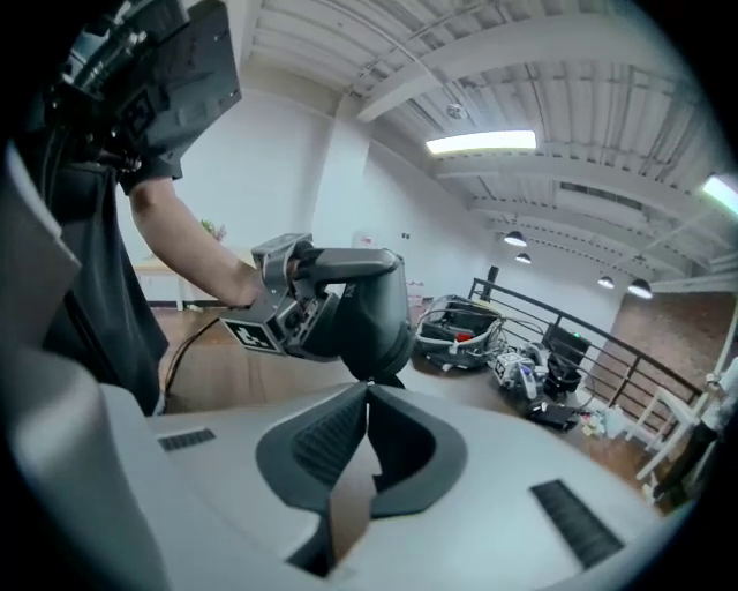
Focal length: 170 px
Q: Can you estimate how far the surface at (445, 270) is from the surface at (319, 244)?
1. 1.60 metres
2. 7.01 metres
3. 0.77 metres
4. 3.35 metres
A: 4
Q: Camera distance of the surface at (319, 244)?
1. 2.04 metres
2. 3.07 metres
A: 1
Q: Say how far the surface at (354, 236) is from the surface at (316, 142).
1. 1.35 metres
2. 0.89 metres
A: 1
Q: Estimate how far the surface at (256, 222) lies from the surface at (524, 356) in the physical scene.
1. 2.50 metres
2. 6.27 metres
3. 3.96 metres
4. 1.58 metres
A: 1
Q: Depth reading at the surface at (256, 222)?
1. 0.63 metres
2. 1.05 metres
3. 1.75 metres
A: 3
